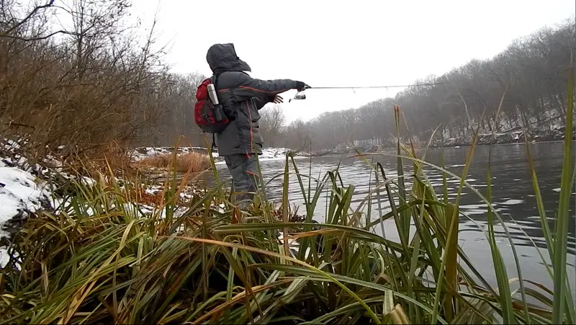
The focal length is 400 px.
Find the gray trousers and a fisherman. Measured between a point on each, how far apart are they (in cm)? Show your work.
Gray trousers: pixel (243, 177), depth ≈ 385.2 cm
Fisherman: pixel (242, 115), depth ≈ 379.2 cm
Difference in the image plane ≈ 59.5 cm
Depth difference = 385.2 − 379.2 = 6.0 cm
Total distance = √(difference in the image plane² + depth difference²) = √(59.5² + 6.0²) = 59.8 cm
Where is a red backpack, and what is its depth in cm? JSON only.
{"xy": [209, 111], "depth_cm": 371.9}
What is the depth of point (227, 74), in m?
3.788
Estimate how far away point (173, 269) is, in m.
1.531
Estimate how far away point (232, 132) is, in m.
3.810
